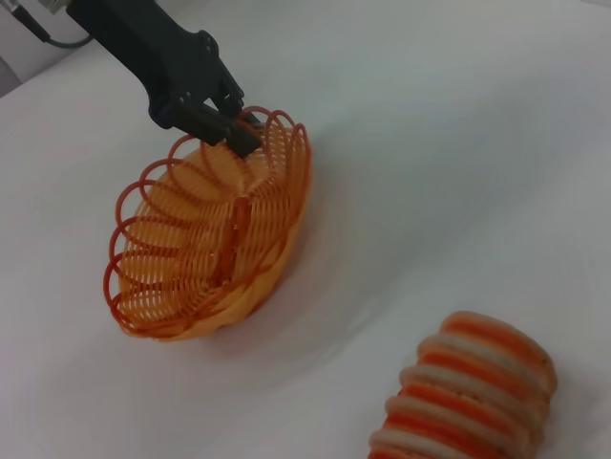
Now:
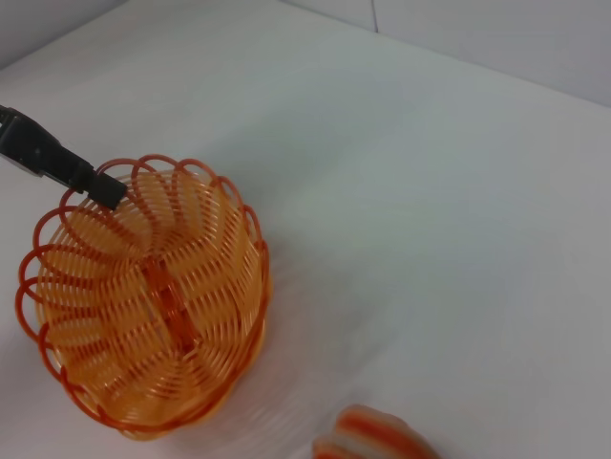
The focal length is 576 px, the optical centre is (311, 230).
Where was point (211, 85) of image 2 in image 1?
[289, 45]
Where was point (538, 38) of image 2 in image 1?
out of view
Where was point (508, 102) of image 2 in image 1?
[598, 38]
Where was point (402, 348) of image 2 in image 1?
[497, 272]
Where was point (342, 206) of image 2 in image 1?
[427, 145]
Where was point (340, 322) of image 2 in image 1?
[431, 251]
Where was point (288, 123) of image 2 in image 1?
[368, 74]
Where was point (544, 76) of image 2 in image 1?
out of view
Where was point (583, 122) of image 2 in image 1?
out of view
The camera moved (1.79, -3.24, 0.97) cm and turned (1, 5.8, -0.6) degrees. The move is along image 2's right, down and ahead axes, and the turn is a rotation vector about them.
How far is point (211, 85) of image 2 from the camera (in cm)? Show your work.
Match in image 1: (289, 45)
Lens distortion: small
Without the rotation = (289, 45) rotated by (-1, -5.8, 0.6) degrees = (232, 54)
Disparity in y = 54 - 85 = -31 px
Pixels from centre = 54 - 230 = -176 px
Depth = (focal length · move down - pixels from centre · move ahead) / disparity = (576 · (-3.24) - (-176) · 0.97) / (-31) = (-1866.24 - (-170.72)) / (-31) = -1695.52 / (-31) = 54.7 cm
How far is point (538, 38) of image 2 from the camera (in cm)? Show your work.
Match in image 1: out of view, so can't triangulate
Estimated depth ≈ 39.4 cm
